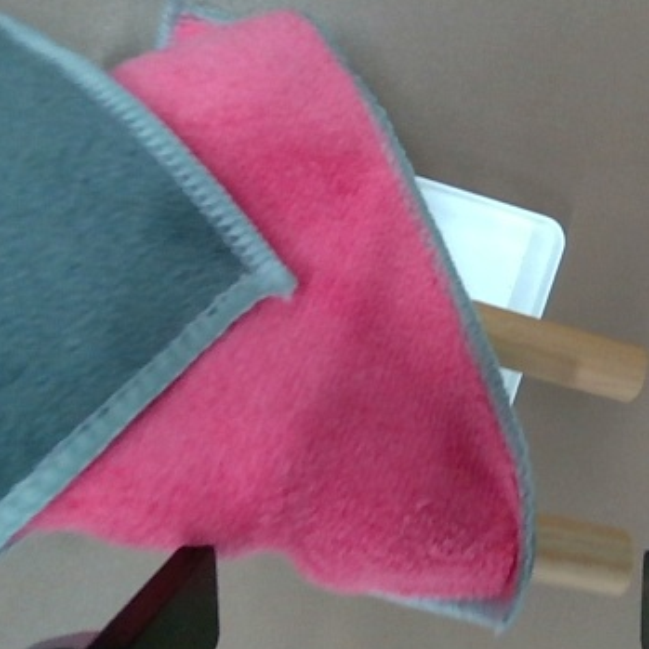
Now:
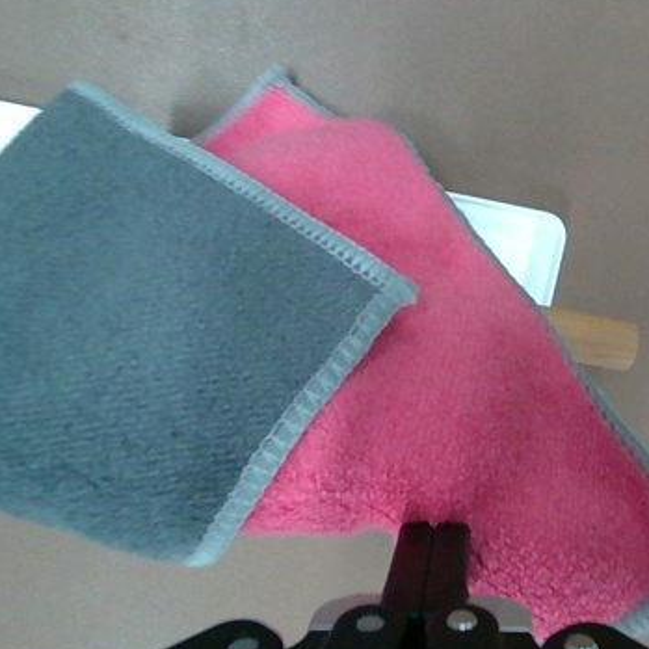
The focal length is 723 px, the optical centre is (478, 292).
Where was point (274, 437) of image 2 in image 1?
moved
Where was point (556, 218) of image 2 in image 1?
[556, 224]
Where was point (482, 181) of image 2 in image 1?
[477, 174]
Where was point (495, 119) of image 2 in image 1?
[499, 109]
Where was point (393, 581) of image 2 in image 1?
on the gripper
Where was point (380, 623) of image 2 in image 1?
on the gripper
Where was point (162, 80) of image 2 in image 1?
[129, 25]
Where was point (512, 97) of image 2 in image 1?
[519, 86]
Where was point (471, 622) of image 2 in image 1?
on the gripper
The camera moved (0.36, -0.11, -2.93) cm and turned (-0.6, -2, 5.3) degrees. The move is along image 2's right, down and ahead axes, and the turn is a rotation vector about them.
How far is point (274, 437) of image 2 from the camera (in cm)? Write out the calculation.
Match in image 1: it moved, so can't triangulate
Estimated depth ≈ 14.7 cm
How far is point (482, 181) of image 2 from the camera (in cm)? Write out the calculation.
Match in image 1: (477, 174)
Lens distortion: small
With the camera's turn undone = (477, 174) rotated by (0.6, 2, -5.3) degrees = (491, 166)
Parallax in y = 166 - 181 = -15 px
Pixels from centre = 166 - 292 = -126 px
Depth = (focal length * move down - pixels from centre * move ahead) / parallax = (723 * (-0.11) - (-126) * (-2.93)) / (-15) = (-79.53 - 369.18) / (-15) = -448.71 / (-15) = 29.9 cm
